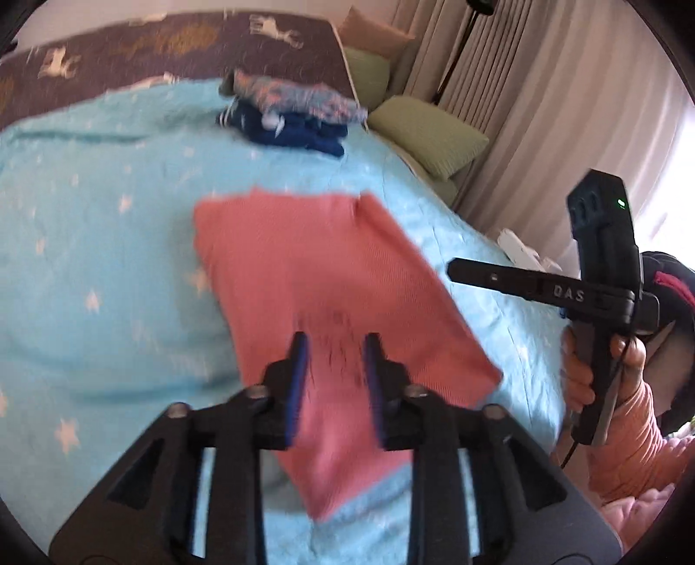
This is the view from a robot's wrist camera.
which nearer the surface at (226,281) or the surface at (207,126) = The surface at (226,281)
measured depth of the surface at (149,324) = 6.1 in
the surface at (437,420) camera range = 2.7 in
